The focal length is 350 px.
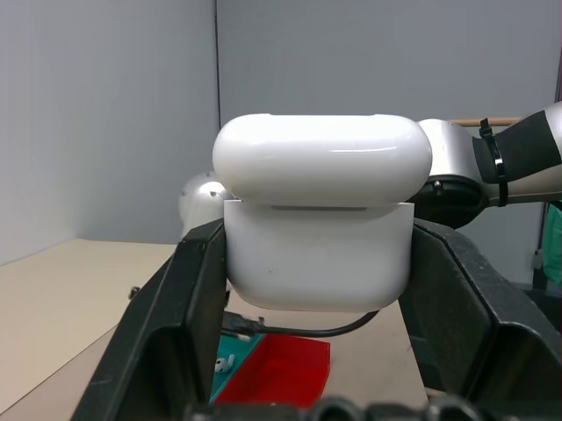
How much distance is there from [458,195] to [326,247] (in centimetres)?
21.1

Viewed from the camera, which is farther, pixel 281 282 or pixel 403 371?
pixel 403 371

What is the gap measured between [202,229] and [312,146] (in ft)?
0.118

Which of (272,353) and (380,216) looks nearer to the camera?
(380,216)

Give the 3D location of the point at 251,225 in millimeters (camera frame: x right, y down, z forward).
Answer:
(-8, 3, 88)

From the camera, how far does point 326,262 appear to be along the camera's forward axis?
0.088 m

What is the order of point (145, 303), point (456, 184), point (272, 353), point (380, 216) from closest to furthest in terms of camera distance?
point (145, 303)
point (380, 216)
point (456, 184)
point (272, 353)

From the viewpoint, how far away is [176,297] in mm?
63

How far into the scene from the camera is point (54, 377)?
1.074ft

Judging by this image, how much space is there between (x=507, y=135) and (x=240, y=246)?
267 millimetres

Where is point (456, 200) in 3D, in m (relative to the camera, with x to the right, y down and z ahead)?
(0.133, -0.009, 0.261)

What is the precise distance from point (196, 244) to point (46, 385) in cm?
34.5

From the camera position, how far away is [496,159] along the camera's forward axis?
26.5 cm

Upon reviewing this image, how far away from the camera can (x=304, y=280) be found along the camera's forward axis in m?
0.089

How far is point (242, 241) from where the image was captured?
0.089 metres

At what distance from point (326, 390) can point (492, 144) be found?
24.9 centimetres

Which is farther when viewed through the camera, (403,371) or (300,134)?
(403,371)

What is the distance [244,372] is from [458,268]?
29.4 cm

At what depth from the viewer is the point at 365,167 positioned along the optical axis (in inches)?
2.93

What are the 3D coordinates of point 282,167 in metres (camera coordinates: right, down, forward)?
(0.000, -0.010, 0.076)

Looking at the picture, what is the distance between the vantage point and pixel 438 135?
0.266 m

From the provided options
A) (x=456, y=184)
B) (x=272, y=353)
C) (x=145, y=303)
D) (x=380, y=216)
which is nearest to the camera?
(x=145, y=303)

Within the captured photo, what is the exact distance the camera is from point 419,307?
0.085 meters
